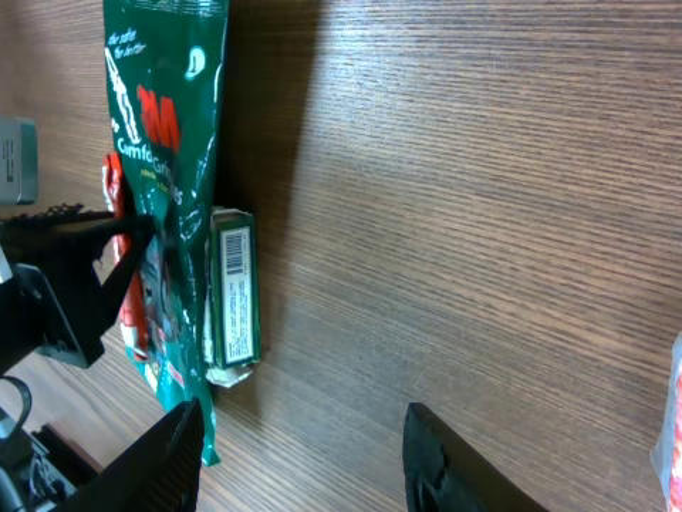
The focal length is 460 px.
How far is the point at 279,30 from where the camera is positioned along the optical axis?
216 mm

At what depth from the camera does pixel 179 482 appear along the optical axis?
78mm

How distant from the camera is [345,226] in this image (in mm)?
227

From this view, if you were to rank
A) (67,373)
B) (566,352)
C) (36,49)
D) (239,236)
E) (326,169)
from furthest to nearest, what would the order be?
(67,373)
(36,49)
(239,236)
(326,169)
(566,352)

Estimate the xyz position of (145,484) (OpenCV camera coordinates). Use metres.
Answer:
(-0.027, 0.032, 0.062)

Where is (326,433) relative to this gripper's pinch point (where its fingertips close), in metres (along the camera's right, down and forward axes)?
(-0.001, 0.071, 0.182)

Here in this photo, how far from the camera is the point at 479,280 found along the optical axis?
19.9cm

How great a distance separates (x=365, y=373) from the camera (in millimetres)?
246

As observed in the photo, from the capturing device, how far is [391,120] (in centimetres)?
20.0

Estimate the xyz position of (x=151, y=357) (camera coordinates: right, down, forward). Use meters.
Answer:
(-0.139, 0.074, 0.327)

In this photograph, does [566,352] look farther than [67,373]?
No

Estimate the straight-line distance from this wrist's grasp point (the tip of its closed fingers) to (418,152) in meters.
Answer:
0.135

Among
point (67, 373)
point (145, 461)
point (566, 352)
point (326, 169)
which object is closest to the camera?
point (145, 461)

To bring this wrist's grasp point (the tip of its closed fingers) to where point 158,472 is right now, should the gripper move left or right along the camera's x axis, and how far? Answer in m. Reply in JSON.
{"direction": "left", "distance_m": 0.019}

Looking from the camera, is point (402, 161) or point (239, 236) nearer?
point (402, 161)

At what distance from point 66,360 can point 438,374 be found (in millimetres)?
194

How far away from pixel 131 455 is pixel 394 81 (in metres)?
0.172

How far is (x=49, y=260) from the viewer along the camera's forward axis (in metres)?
0.216

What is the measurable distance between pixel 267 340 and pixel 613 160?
200 millimetres

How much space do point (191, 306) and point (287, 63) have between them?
136mm

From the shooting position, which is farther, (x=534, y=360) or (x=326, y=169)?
(x=326, y=169)

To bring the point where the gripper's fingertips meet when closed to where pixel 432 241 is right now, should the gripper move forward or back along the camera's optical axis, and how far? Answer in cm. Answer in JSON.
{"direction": "forward", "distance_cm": 11.1}

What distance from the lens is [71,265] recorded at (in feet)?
0.747

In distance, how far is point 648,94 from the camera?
0.153 meters

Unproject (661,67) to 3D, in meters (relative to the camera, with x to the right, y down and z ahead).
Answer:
(0.098, -0.058, 0.149)

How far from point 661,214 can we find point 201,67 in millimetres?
187

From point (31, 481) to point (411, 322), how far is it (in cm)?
58.1
